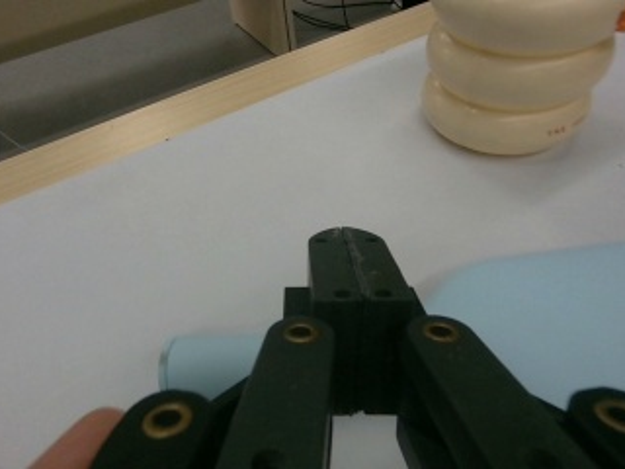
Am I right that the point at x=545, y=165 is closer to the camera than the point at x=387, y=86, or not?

Yes.

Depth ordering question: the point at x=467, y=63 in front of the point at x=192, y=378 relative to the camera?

No.

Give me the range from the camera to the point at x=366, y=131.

Roughly 30.5cm.

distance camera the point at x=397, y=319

Roughly 8.1cm.

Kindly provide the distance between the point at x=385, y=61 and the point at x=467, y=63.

Roughly 14.9cm.

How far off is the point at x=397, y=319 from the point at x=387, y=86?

Roughly 29.8cm.

